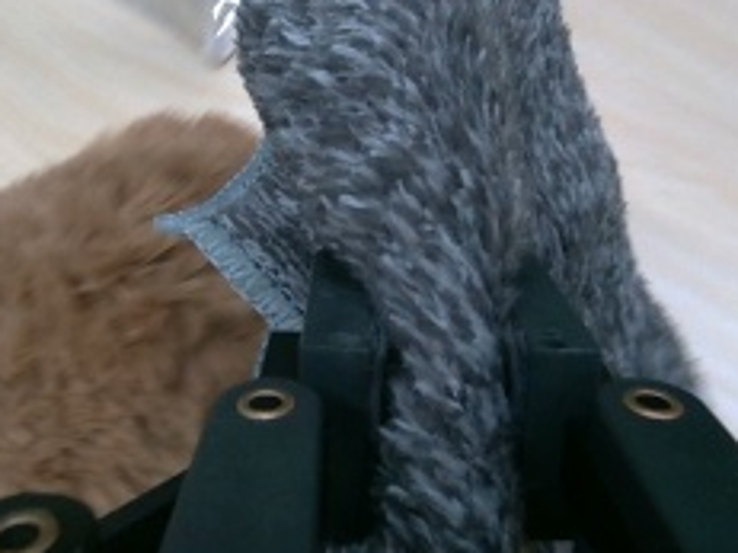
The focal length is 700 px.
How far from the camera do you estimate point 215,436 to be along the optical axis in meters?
0.07

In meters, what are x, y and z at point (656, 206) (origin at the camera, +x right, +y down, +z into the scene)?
(0.119, -0.029, 0.289)

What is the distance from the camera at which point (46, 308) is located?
0.15m

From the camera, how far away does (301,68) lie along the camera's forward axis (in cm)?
8.5

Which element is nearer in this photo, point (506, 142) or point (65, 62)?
point (506, 142)

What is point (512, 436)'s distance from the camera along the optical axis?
0.264 feet

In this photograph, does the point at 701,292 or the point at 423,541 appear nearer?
the point at 423,541

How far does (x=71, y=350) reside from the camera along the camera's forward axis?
150 mm

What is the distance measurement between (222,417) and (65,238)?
0.10 m

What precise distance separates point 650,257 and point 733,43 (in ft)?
0.41

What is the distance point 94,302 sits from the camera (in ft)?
0.49

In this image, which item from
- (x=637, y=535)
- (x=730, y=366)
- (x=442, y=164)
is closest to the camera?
(x=637, y=535)

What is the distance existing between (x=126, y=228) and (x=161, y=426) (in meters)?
0.04

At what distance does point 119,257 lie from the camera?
15.3 centimetres

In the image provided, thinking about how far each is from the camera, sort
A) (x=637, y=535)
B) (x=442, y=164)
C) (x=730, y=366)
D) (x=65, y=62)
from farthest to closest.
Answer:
1. (x=65, y=62)
2. (x=730, y=366)
3. (x=442, y=164)
4. (x=637, y=535)

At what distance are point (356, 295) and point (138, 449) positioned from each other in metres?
0.08

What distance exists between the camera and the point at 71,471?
14.6 cm

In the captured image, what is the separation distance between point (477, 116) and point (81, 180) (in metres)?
0.12

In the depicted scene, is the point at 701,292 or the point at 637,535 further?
the point at 701,292

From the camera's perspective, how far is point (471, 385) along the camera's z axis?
0.08 metres

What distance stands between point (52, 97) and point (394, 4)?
290mm

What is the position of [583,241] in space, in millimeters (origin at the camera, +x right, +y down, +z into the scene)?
(33, -5, 106)

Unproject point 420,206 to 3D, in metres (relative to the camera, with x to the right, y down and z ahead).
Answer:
(0.006, -0.008, 0.082)
